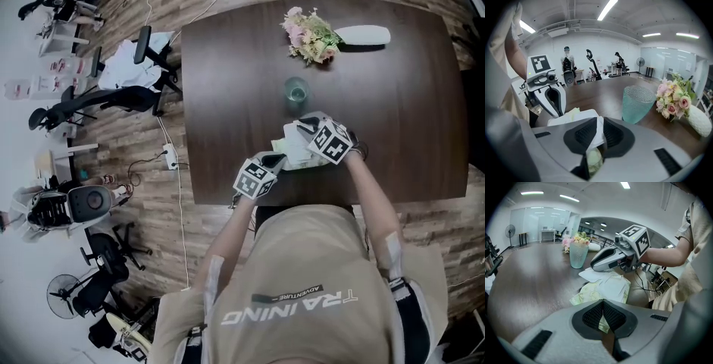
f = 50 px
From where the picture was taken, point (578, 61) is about 289 centimeters away.
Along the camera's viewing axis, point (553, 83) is 15 centimeters out.
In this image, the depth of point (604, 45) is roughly 292 centimeters.
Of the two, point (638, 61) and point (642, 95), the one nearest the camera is point (642, 95).
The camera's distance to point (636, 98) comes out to 14 centimeters.
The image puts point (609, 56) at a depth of 330 centimeters.
